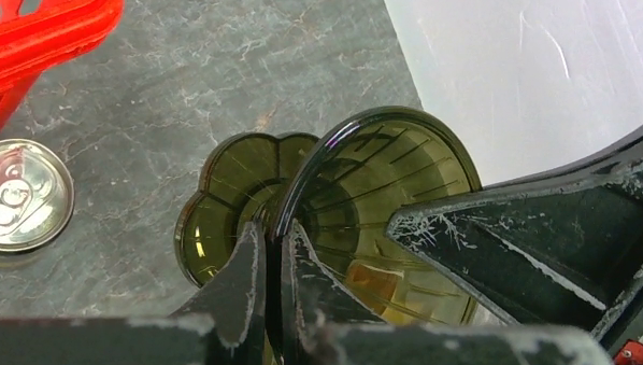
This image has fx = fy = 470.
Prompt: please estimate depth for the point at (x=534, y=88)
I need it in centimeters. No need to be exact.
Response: 60 centimeters

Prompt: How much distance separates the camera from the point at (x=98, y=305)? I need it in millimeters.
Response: 352 millimeters

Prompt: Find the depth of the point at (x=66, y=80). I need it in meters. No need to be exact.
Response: 0.37 meters

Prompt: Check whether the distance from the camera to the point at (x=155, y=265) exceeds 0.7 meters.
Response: no

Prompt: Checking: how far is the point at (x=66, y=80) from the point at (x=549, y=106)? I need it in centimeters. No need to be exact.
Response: 54 centimeters

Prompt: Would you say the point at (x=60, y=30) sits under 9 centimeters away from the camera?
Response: no

